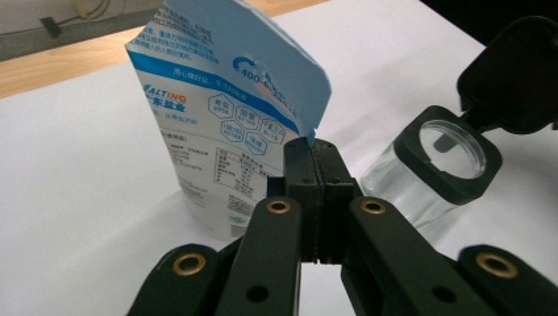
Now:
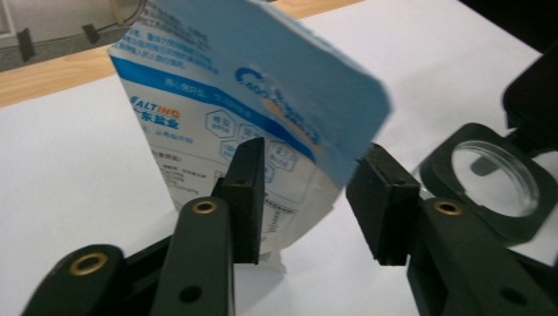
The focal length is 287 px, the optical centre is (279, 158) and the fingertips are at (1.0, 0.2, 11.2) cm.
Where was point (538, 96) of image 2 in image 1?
[484, 82]
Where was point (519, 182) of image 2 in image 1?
[471, 152]
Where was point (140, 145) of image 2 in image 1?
[138, 132]
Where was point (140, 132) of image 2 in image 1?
[148, 117]
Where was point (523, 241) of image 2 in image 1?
[476, 197]
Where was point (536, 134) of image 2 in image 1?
[484, 114]
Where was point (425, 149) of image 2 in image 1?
[396, 130]
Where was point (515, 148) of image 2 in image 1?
[468, 125]
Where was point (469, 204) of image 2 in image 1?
[433, 170]
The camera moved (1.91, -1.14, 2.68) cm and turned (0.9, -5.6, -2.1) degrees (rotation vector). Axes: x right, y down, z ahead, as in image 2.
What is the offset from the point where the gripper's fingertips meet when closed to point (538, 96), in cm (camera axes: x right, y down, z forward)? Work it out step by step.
Match in image 1: (484, 82)
Lens distortion: small
With the camera's turn undone = (484, 82) rotated by (-0.9, 5.6, 2.1) degrees = (532, 90)
Disparity in x = 532 - 538 = -6 px, too small to triangulate
Estimated depth ~ 19.2 cm
Right of the camera ~ 17.6 cm
Down from the camera ~ -4.2 cm
Offset = (right, down, depth) - fingertips = (17.6, -4.2, 19.2) - (1.0, 0.2, 11.2) = (16.6, -4.4, 8.0) cm
Would the fingertips close on that exact spot? no
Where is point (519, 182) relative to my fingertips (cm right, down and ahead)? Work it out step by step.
Match in image 1: (471, 152)
Lens distortion: small
With the camera's turn undone = (471, 152) rotated by (-0.9, 5.6, 2.1) degrees = (515, 164)
Disparity in y = 164 - 182 = -18 px
Pixels from centre = 164 - 158 = 6 px
Depth = (focal length * move down - pixels from centre * move ahead) / disparity = (287 * (-1.14) - 6 * 2.68) / (-18) = (-327.18 - 16.08) / (-18) = -343.26 / (-18) = 19.1 cm
Right of the camera ~ 16.2 cm
Down from the camera ~ 1.6 cm
Offset = (right, down, depth) - fingertips = (16.2, 1.6, 19.1) - (1.0, 0.2, 11.2) = (15.2, 1.4, 7.9) cm
Would the fingertips close on that exact spot? no
